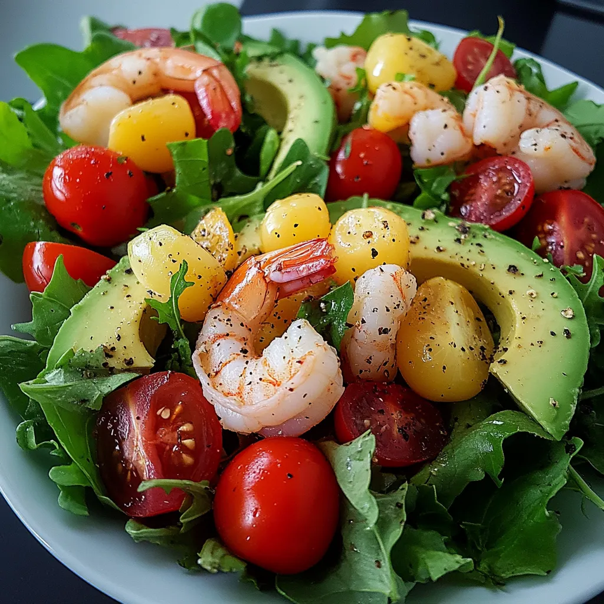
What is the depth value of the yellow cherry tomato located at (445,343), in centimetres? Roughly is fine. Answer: 24 centimetres or so.
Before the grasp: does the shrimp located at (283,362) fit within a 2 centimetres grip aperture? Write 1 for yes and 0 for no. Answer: 0
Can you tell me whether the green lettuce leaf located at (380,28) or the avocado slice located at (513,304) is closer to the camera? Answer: The avocado slice is nearer.
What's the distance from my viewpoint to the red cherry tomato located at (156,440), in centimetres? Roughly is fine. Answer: Somewhere near 23 centimetres.
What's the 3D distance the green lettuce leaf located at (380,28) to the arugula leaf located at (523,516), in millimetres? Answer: Roughly 203 millimetres.
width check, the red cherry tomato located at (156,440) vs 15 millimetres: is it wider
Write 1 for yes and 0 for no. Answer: 1
